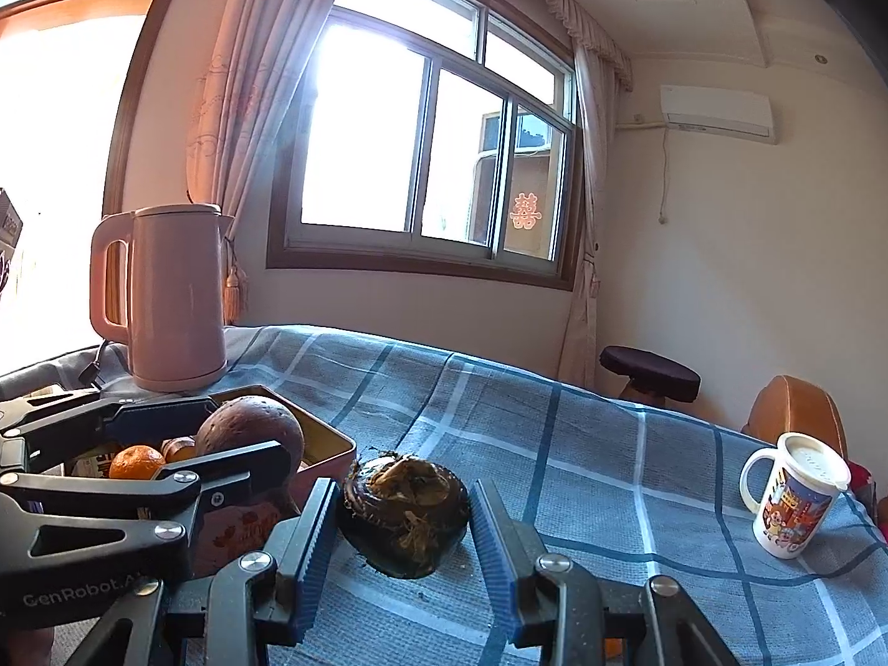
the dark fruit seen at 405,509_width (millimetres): 38
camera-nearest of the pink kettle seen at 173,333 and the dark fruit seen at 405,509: dark fruit
